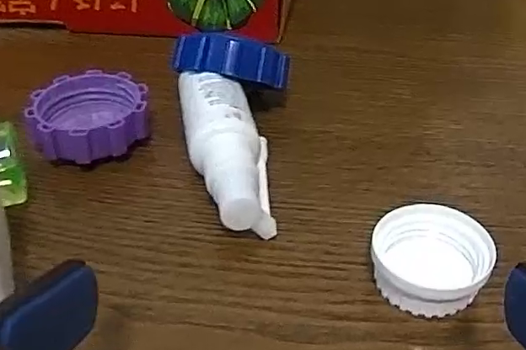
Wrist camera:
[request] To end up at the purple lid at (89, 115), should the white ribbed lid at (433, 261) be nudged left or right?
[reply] Left
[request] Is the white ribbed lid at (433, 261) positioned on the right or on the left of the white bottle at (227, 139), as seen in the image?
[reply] Right
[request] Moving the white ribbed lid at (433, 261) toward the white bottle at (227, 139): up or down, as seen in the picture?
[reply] Up
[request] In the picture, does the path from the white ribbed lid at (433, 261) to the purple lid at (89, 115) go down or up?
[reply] Up
